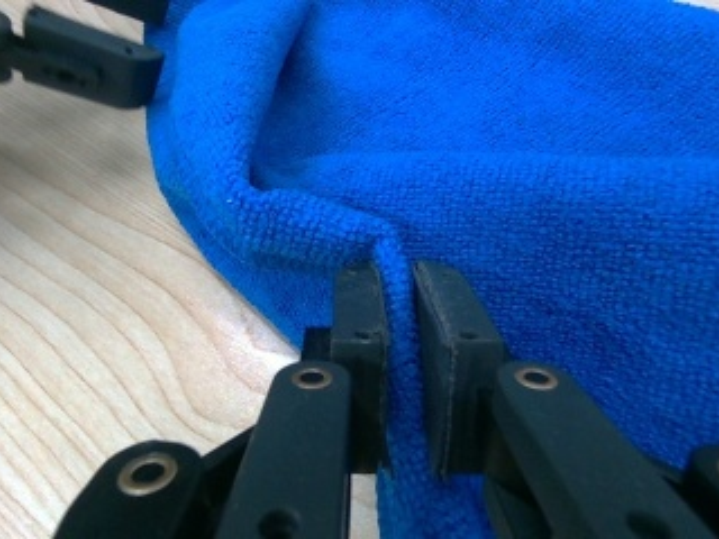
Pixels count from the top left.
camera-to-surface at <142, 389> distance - 14.6 cm
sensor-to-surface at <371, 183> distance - 12.6 cm
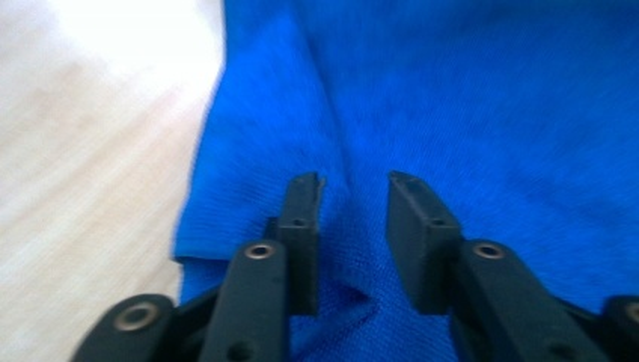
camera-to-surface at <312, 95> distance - 14.6 cm
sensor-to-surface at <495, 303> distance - 5.5 cm
